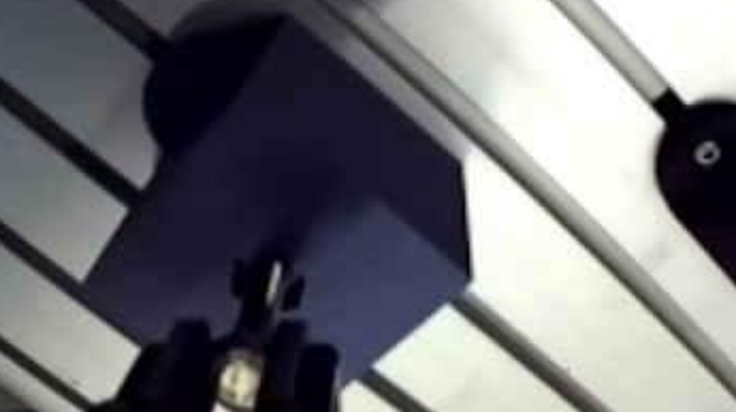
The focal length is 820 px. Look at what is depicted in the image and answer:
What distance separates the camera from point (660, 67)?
0.245 meters

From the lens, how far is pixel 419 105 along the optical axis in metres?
0.258

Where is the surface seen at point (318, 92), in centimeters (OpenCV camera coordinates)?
(-1.3, -3.0, 21.6)

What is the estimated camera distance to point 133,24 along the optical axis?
0.840 ft

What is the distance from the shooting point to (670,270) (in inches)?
10.97

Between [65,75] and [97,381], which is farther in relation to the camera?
[97,381]

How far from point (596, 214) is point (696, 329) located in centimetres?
7.4

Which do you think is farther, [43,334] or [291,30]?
[43,334]

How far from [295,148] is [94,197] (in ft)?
0.394

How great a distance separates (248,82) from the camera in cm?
18.7

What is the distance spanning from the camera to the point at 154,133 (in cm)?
25.5

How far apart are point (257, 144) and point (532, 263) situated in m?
0.128

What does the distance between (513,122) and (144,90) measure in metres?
0.117

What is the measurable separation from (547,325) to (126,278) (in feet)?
0.516

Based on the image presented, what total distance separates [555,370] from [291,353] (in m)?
0.179

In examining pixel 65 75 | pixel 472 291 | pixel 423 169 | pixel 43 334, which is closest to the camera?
pixel 423 169

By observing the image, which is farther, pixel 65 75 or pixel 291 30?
pixel 65 75

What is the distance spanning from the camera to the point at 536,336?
0.966 feet

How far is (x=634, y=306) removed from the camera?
0.287 meters

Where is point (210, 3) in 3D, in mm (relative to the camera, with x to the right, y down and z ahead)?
(-49, -63, 246)

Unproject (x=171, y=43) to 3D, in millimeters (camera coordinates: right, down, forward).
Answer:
(-62, -52, 251)

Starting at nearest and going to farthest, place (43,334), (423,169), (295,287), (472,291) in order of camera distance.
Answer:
(295,287) < (423,169) < (472,291) < (43,334)

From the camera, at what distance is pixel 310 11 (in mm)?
246
